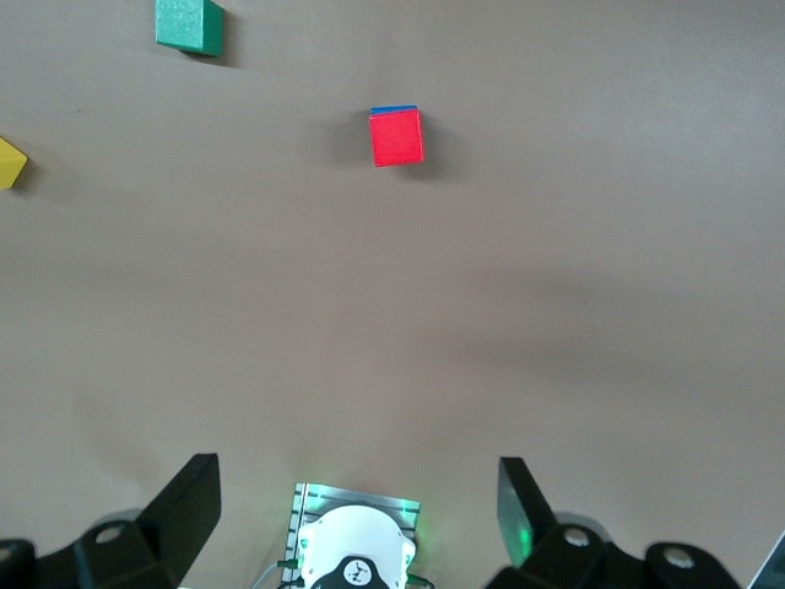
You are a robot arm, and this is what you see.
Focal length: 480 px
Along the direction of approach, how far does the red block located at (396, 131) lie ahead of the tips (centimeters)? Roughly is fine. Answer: Around 33 centimeters
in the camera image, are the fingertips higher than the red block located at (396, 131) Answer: No
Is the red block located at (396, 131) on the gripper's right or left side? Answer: Right
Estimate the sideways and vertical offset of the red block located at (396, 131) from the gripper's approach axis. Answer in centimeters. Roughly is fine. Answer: 2 centimeters to the right and 19 centimeters up
